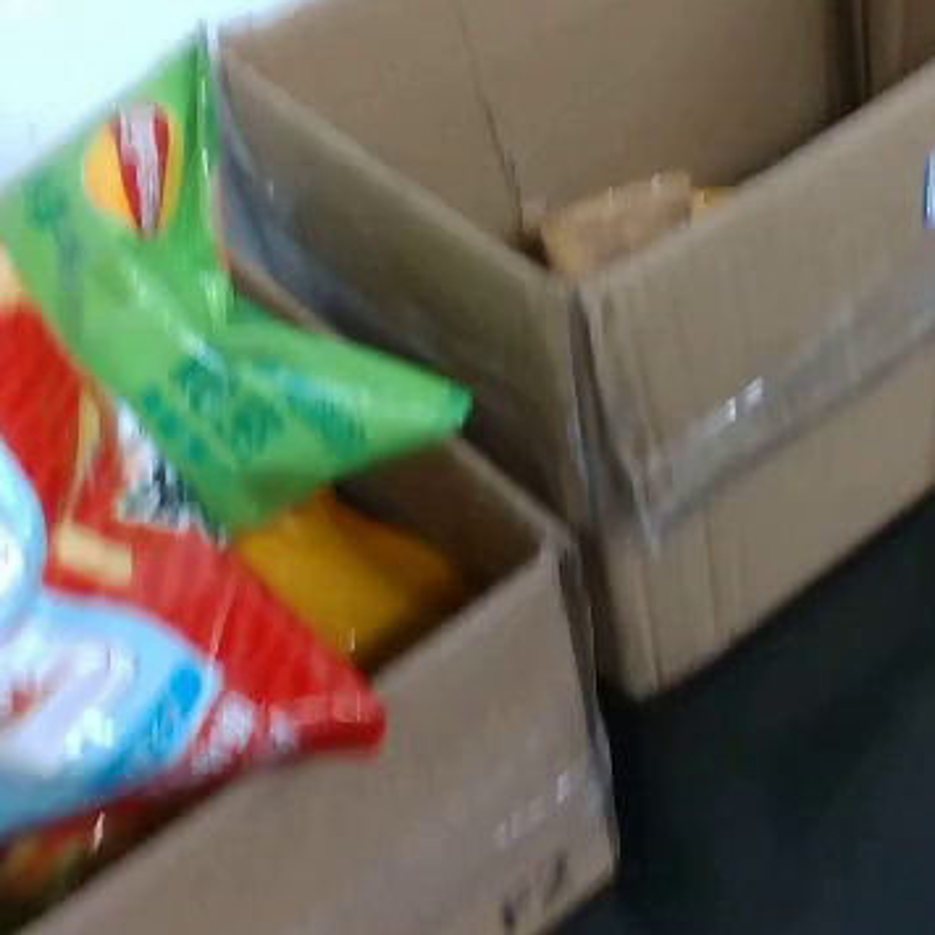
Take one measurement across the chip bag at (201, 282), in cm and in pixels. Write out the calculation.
Actual size ≈ 10.4 cm
Opposite edges: (86, 126), (344, 475)
Size in pixels = sqrt((344 - 86)^2 + (475 - 126)^2) = 434 px
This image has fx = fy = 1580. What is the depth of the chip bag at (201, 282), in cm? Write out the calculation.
Distance = focal length * actual size / size in pixels = 1580 * 10.4 / 434 = 37.9 cm
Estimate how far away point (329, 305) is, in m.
0.510
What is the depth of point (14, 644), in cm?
29.6
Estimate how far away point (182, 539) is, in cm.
33.2
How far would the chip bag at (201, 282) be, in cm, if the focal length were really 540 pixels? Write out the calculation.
Distance = focal length * actual size / size in pixels = 540 * 10.4 / 434 = 12.9 cm
